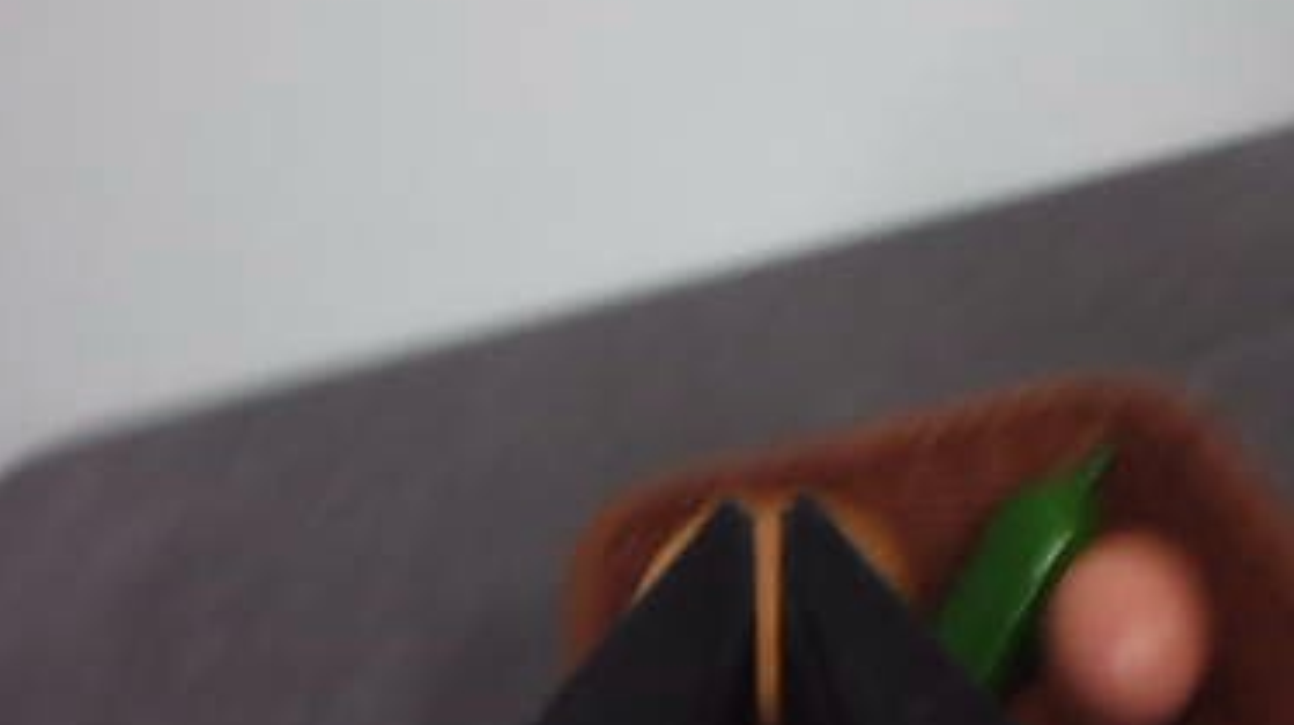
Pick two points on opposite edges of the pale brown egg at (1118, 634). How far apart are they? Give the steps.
True span ≈ 4.3 cm
Endpoints: (1045, 634), (1209, 634)
Apparent span = 1209 - 1045 = 164 px
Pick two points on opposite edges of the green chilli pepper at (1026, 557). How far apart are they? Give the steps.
True span ≈ 2.5 cm
Endpoints: (982, 535), (1060, 575)
Apparent span = √((1060 - 982)² + (575 - 535)²) = 88 px
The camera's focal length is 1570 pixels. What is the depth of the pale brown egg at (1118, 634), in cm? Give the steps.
Distance = focal length × true span / apparent span = 1570 × 4.3 / 164 = 41.2 cm
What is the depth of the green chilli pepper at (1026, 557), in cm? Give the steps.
Distance = focal length × true span / apparent span = 1570 × 2.5 / 88 = 44.6 cm
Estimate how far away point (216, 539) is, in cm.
65.1
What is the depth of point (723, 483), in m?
0.496
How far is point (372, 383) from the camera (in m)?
0.757
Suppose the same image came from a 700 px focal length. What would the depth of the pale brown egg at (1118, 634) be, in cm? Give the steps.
Distance = focal length × true span / apparent span = 700 × 4.3 / 164 = 18.4 cm
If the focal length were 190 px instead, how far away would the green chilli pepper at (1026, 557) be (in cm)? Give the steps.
Distance = focal length × true span / apparent span = 190 × 2.5 / 88 = 5.4 cm
